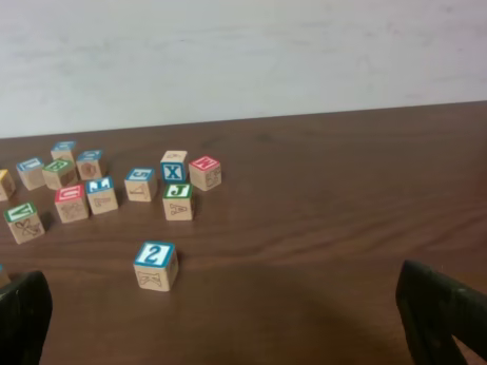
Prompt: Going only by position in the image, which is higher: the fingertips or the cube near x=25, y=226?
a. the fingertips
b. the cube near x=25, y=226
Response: b

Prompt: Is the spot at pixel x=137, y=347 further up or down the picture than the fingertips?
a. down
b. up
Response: a

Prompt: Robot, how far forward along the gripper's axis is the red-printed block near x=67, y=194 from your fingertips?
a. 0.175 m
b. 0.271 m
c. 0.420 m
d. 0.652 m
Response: b

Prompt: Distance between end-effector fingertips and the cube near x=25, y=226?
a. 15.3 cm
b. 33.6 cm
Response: b

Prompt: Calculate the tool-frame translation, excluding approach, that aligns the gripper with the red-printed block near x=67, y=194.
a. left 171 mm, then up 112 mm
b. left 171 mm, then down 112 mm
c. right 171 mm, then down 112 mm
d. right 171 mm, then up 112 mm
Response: b

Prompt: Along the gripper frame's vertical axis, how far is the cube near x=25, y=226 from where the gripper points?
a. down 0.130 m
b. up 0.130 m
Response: a

